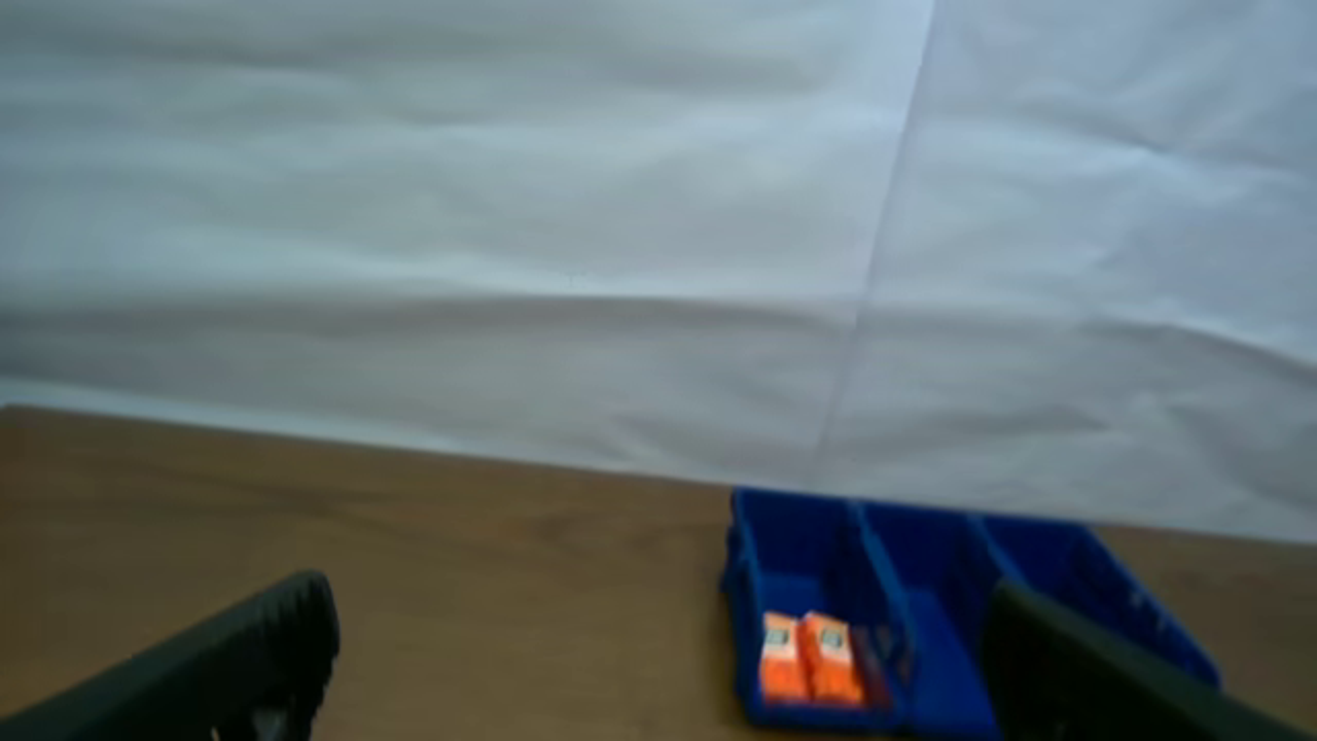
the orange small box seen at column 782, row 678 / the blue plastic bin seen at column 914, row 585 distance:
7 inches.
